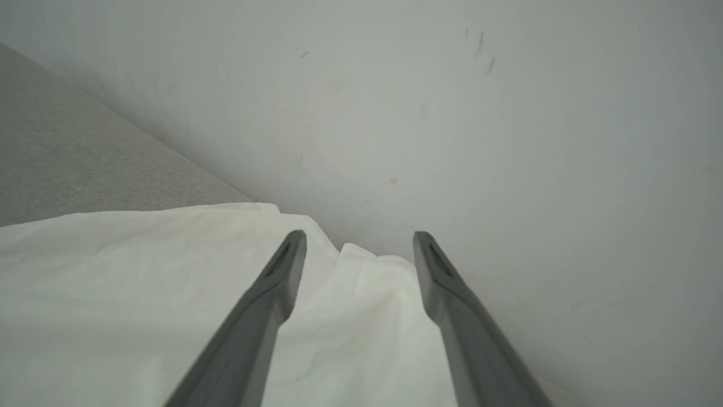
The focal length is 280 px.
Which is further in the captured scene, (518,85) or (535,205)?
(535,205)

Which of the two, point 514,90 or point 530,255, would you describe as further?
point 530,255

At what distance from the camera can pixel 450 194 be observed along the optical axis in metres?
0.31

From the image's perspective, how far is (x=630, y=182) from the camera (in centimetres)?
23.4

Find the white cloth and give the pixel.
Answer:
(142,294)

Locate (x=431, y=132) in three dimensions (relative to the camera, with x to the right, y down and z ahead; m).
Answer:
(0.072, -0.071, 0.280)

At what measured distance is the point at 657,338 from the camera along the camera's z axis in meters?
0.30

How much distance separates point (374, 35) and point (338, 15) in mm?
40

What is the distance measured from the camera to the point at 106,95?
17.79 inches

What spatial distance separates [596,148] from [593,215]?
2.67 inches

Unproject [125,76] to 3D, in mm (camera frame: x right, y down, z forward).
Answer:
(-357, -193, 411)

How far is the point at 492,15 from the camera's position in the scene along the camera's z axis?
214mm

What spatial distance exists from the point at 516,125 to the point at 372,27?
0.516 feet

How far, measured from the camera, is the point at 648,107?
0.667 ft

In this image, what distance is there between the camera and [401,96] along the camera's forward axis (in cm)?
27.3

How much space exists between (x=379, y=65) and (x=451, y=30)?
0.07 metres

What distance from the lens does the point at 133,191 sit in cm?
25.7
